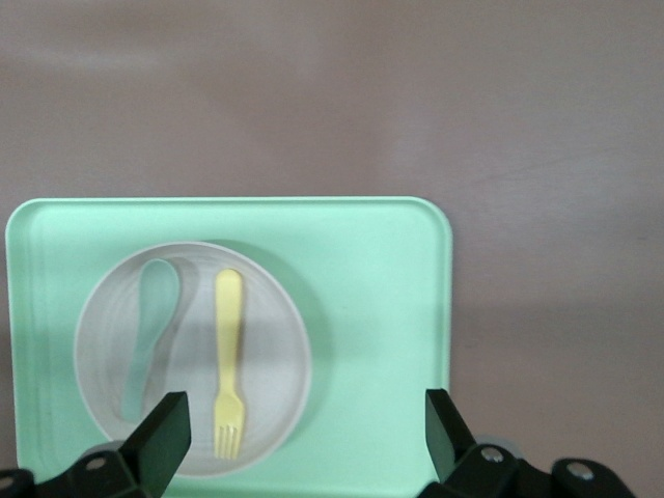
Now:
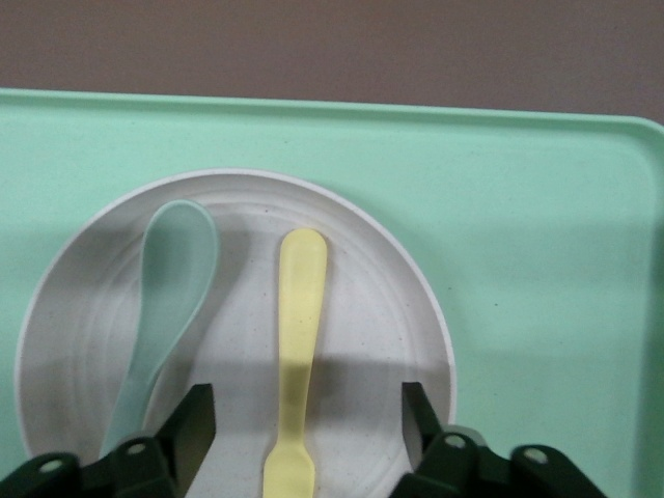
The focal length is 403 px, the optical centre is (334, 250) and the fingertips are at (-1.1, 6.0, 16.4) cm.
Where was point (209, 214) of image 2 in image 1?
[172, 265]
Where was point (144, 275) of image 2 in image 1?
[141, 299]
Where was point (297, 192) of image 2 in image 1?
[219, 251]
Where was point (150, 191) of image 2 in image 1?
[140, 254]
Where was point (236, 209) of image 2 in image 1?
[189, 259]
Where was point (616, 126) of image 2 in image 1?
[404, 201]
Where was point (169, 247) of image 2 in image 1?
[153, 284]
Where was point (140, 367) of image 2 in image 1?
[141, 347]
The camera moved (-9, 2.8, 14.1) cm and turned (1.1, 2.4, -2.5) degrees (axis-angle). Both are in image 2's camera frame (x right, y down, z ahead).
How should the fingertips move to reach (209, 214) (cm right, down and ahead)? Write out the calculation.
In image 1: (172, 265)
Lens distortion: small
Corrected for the turn = (172, 265) rotated by (-1.1, -2.4, 2.5) degrees = (151, 266)
Shift in x = 151 - 209 = -58 px
Pixels from centre = 151 - 334 = -183 px
Depth = (focal length · move right - pixels from centre · move ahead) / shift = (403 · (-9) - (-183) · 14.1) / (-58) = (-3627 - (-2580.3)) / (-58) = -1046.7 / (-58) = 18.0 cm
Right of the camera = (x - centre x) · depth / focal length = (209 - 334) · 18.0 / 403 = -5.6 cm
Down from the camera = (y - centre y) · depth / focal length = (214 - 250) · 18.0 / 403 = -1.6 cm
From the fingertips = (right, down, depth) - fingertips = (-5.6, -1.6, 18.0) - (-1.1, 6.0, 16.4) = (-4.5, -7.6, 1.6) cm
Between the fingers? no
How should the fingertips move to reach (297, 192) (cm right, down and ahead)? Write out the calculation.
In image 1: (219, 251)
Lens distortion: small
Corrected for the turn = (219, 251) rotated by (-1.1, -2.4, 2.5) degrees = (200, 253)
Shift in x = 200 - 297 = -97 px
Pixels from centre = 200 - 334 = -134 px
Depth = (focal length · move right - pixels from centre · move ahead) / shift = (403 · (-9) - (-134) · 14.1) / (-97) = (-3627 - (-1889.4)) / (-97) = -1737.6 / (-97) = 17.9 cm
Right of the camera = (x - centre x) · depth / focal length = (297 - 334) · 17.9 / 403 = -1.6 cm
Down from the camera = (y - centre y) · depth / focal length = (192 - 250) · 17.9 / 403 = -2.6 cm
From the fingertips = (right, down, depth) - fingertips = (-1.6, -2.6, 17.9) - (-1.1, 6.0, 16.4) = (-0.5, -8.6, 1.5) cm
Between the fingers? no
